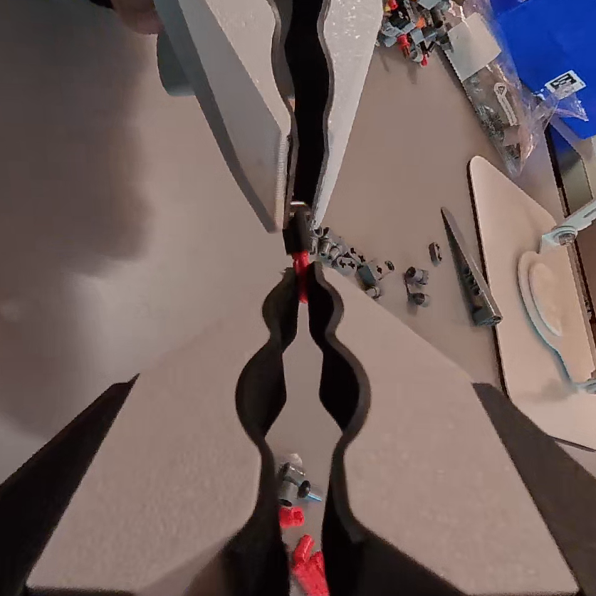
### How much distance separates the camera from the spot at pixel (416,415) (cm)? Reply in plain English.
The distance from the camera to the spot at pixel (416,415) is 8.7 cm.

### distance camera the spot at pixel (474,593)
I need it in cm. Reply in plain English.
The estimated depth of the spot at pixel (474,593) from the camera is 6.2 cm.

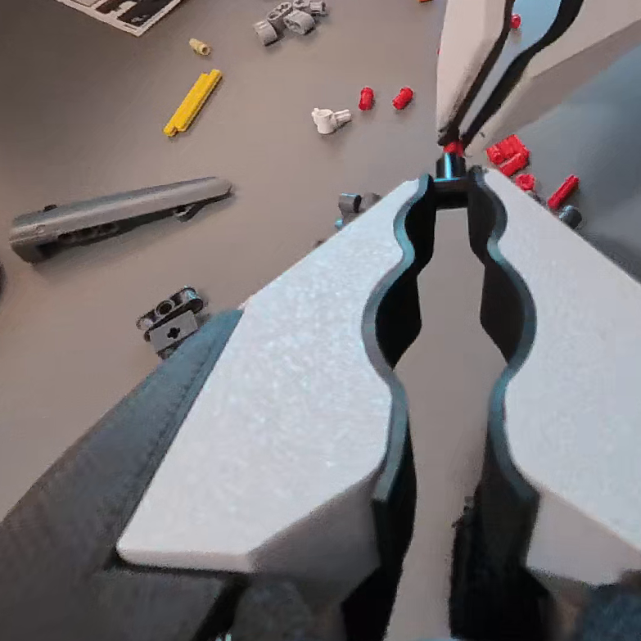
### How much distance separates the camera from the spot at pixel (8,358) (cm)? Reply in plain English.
The distance from the camera to the spot at pixel (8,358) is 27.4 cm.

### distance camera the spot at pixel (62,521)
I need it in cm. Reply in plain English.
The estimated depth of the spot at pixel (62,521) from the camera is 7.5 cm.

